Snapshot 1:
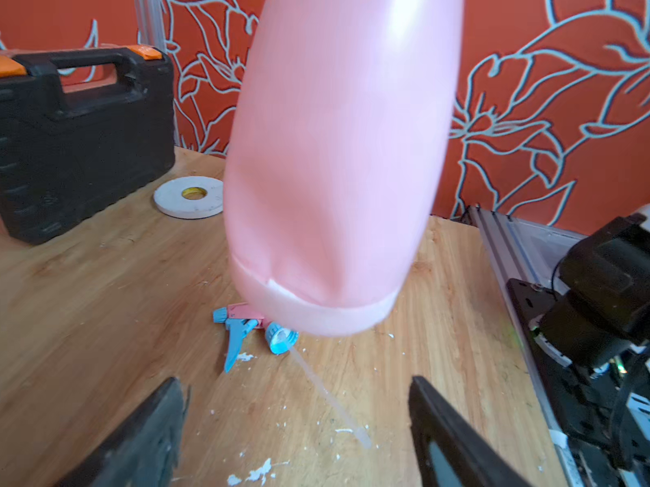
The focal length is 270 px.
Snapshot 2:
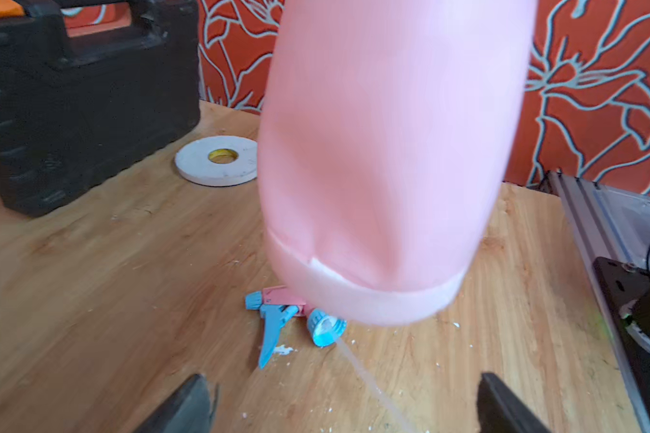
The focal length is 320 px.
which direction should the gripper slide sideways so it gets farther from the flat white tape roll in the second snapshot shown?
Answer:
right
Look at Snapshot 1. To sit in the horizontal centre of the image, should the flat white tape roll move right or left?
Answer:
right
